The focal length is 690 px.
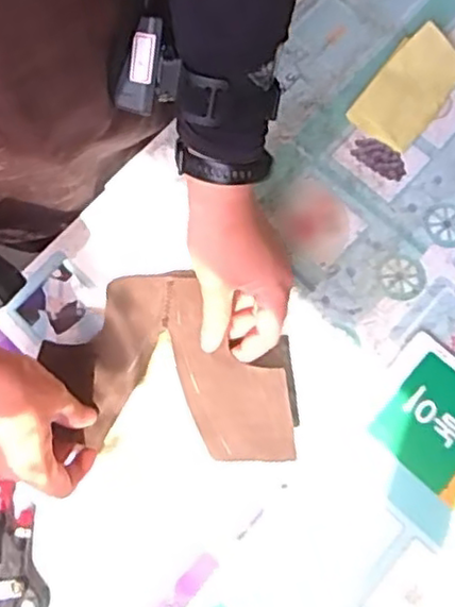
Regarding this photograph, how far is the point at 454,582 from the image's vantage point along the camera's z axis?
599 millimetres

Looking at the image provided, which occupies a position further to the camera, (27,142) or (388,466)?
(388,466)

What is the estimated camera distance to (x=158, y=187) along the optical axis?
0.633 metres

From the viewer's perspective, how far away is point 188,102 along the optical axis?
1.477ft

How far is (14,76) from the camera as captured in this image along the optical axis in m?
0.347

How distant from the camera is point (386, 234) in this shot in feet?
2.100

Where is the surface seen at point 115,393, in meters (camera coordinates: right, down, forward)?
(-0.094, 0.071, 0.578)

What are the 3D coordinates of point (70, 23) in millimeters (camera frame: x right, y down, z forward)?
(-84, -152, 352)

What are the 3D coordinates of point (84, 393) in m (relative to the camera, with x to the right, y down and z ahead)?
(-0.118, 0.071, 0.571)

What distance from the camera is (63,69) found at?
1.232ft

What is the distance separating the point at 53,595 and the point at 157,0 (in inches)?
18.04

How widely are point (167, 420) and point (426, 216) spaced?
290mm

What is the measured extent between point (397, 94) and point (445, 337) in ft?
0.722

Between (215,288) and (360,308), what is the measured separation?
0.544 ft

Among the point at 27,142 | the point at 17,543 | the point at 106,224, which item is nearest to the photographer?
the point at 27,142

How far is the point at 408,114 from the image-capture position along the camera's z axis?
0.655 meters

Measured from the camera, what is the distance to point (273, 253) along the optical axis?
0.522 meters

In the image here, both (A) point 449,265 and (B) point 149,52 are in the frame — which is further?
(A) point 449,265

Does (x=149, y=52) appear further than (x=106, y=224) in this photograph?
No

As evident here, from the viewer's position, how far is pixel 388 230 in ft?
2.100

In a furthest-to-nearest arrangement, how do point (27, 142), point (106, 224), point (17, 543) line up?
point (106, 224) > point (17, 543) > point (27, 142)

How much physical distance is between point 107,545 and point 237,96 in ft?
1.217

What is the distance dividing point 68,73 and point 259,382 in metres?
0.280
